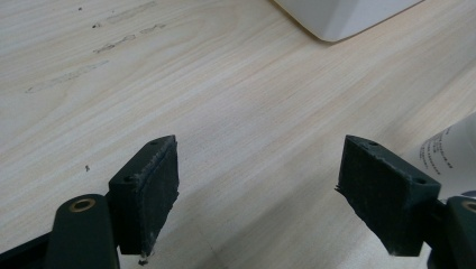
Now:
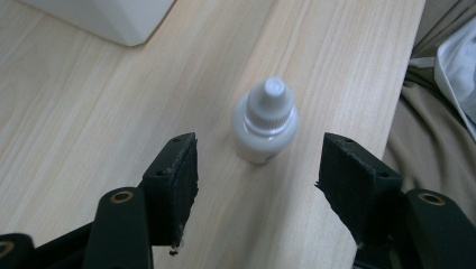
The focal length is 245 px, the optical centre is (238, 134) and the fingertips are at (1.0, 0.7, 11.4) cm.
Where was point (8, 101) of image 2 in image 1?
[192, 29]
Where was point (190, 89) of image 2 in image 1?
[361, 98]
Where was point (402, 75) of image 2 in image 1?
out of view
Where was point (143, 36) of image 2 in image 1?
[341, 35]
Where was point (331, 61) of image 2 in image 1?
out of view
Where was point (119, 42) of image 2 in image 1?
[313, 31]
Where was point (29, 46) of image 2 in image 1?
[230, 3]
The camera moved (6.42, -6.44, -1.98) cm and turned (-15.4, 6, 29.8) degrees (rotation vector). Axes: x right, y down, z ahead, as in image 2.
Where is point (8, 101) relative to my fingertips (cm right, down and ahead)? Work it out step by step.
Match in image 1: (192, 29)
Lens distortion: small
Without the rotation = (192, 29) rotated by (15.4, -6, -29.8) degrees = (81, -10)
Disparity in y = -10 - 101 = -111 px
Pixels from centre = -10 - 134 = -144 px
Depth = (focal length * move down - pixels from centre * move ahead) / disparity = (245 * (-6.44) - (-144) * (-1.98)) / (-111) = (-1577.8 - 285.12) / (-111) = -1862.92 / (-111) = 16.8 cm
Right of the camera = (x - centre x) * depth / focal length = (8 - 238) * 16.8 / 245 = -15.8 cm
Down from the camera = (y - centre y) * depth / focal length = (101 - 134) * 16.8 / 245 = -2.3 cm
Offset = (right, down, depth) - fingertips = (-15.8, -2.3, 16.8) - (1.0, 0.7, 11.4) = (-16.8, -3.0, 5.4) cm
Between the fingers? no
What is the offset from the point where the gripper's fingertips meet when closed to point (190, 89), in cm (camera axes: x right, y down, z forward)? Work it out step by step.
Match in image 1: (361, 98)
Lens distortion: small
Without the rotation = (361, 98) rotated by (15.4, -6, -29.8) degrees = (290, -24)
Disparity in y = -24 - 89 = -113 px
Pixels from centre = -24 - 134 = -158 px
Depth = (focal length * move down - pixels from centre * move ahead) / disparity = (245 * (-6.44) - (-158) * (-1.98)) / (-113) = (-1577.8 - 312.84) / (-113) = -1890.64 / (-113) = 16.7 cm
Right of the camera = (x - centre x) * depth / focal length = (190 - 238) * 16.7 / 245 = -3.3 cm
Down from the camera = (y - centre y) * depth / focal length = (89 - 134) * 16.7 / 245 = -3.1 cm
Offset = (right, down, depth) - fingertips = (-3.3, -3.1, 16.7) - (1.0, 0.7, 11.4) = (-4.3, -3.8, 5.3) cm
Between the fingers? no
